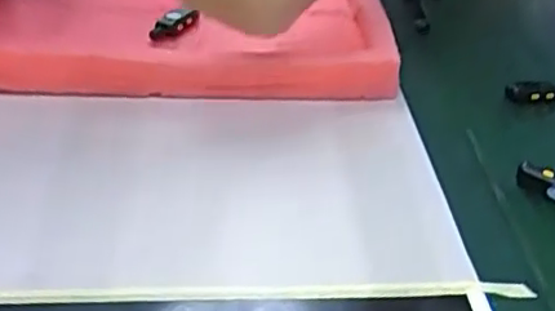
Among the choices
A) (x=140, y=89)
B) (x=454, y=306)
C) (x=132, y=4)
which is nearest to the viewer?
(x=454, y=306)

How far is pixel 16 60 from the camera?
57.7 centimetres

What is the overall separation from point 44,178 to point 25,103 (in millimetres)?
64

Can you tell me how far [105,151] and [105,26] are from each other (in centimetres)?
11.3

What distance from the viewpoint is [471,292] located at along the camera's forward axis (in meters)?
0.409

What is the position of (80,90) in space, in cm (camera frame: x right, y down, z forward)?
(-14.8, -4.9, 57.8)

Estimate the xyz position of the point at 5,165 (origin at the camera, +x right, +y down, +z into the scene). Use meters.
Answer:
(-0.210, 0.008, 0.598)

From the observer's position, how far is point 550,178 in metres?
0.492

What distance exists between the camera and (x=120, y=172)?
597 mm

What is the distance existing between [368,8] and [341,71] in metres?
0.128

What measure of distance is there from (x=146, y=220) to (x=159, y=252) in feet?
0.120

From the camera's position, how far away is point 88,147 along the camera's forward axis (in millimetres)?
578

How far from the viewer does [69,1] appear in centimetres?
67.8

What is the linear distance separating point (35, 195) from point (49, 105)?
83 millimetres

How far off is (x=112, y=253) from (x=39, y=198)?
0.253ft

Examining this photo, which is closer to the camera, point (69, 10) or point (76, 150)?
point (76, 150)

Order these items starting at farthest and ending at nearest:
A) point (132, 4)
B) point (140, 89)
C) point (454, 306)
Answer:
point (132, 4)
point (140, 89)
point (454, 306)

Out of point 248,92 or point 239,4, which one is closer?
point 248,92

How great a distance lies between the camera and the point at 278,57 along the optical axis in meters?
0.557

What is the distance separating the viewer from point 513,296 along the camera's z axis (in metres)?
0.412

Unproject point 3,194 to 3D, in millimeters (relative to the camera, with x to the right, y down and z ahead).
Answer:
(-218, 31, 613)

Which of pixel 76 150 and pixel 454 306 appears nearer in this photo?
pixel 454 306

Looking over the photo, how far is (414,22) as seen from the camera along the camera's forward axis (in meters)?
0.689
